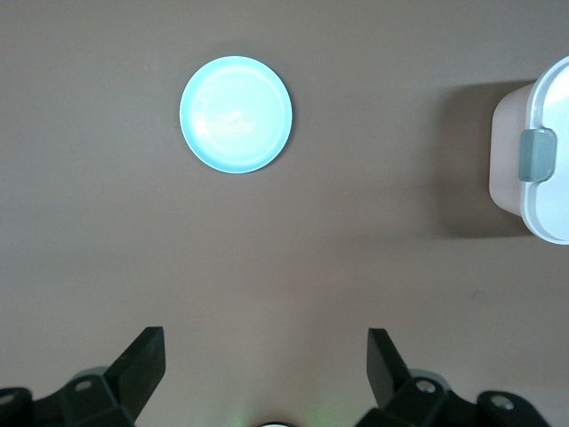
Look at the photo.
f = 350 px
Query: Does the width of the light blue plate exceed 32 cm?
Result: no
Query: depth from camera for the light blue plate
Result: 57.4 cm
